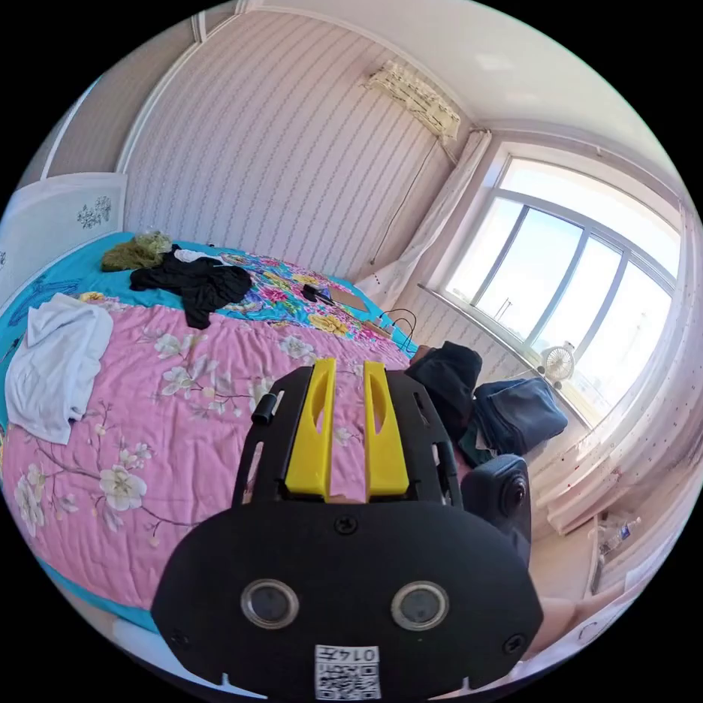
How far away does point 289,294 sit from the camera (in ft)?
4.429

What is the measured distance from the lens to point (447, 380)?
0.733 meters

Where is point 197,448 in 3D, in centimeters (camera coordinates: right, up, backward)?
(-34.4, -21.1, -37.0)

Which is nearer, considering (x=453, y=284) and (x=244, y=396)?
(x=244, y=396)

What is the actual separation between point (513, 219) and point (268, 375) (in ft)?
8.601

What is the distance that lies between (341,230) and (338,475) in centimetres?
224.1

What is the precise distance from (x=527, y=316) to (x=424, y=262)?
4.179 feet

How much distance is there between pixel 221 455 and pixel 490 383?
909 mm

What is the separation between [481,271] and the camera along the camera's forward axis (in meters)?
1.933

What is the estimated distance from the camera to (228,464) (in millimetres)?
378

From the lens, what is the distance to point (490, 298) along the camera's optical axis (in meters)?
1.876

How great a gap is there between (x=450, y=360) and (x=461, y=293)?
1.692 metres

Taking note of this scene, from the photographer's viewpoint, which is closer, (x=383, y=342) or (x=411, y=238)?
(x=383, y=342)

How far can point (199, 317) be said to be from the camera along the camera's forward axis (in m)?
0.711

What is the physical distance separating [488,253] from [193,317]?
8.393ft

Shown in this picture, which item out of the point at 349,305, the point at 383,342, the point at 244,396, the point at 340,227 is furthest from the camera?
the point at 340,227

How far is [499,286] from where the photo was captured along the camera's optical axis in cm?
179.4

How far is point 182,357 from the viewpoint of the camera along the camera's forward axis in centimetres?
54.3

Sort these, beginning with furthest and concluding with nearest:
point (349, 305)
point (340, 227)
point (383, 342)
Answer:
point (340, 227), point (349, 305), point (383, 342)

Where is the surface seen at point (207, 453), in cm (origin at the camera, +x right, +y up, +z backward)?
(-32.0, -22.1, -37.4)

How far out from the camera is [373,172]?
5.765 ft

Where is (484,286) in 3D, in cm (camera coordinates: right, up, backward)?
(138.3, 69.1, -191.2)
